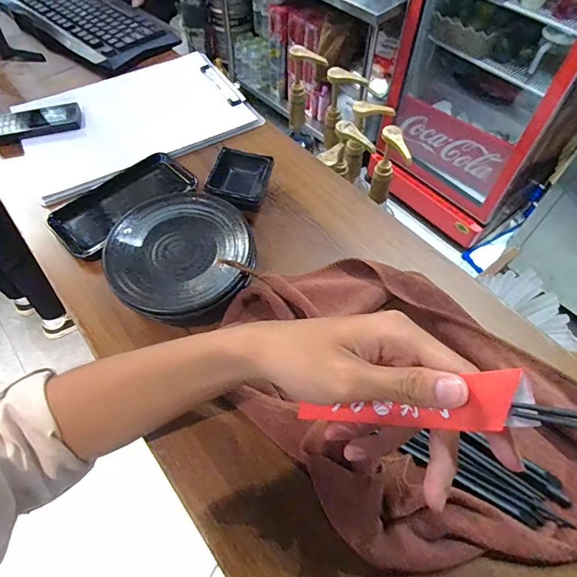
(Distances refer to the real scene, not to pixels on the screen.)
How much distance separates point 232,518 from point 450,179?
170.4cm

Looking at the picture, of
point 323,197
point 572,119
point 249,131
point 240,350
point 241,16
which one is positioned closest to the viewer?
point 240,350

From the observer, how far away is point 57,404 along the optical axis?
315mm

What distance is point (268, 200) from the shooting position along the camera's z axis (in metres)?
0.49

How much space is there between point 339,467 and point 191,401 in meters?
0.12

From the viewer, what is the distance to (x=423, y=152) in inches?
70.22

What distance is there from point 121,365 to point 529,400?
0.863ft

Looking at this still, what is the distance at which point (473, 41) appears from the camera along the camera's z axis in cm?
140.5

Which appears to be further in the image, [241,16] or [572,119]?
[241,16]

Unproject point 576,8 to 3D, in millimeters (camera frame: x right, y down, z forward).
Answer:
(830, -811, 1165)

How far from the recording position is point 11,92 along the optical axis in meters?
0.61

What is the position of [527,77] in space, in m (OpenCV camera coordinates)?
(0.799, -0.710, 1.361)

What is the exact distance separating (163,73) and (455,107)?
1.38 m

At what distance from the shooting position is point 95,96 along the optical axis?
0.61m

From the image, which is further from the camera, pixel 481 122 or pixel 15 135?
pixel 481 122

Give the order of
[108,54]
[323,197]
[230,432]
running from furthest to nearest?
[108,54], [323,197], [230,432]

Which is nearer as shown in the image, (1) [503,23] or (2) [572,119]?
(1) [503,23]

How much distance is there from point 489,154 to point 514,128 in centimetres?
17.6

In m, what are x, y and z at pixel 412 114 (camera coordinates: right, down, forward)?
(0.528, -0.750, 1.735)

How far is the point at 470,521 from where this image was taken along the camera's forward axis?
1.037ft

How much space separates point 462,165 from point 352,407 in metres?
1.65

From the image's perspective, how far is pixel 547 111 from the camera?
50.08 inches

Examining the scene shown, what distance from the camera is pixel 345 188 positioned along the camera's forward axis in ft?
1.65
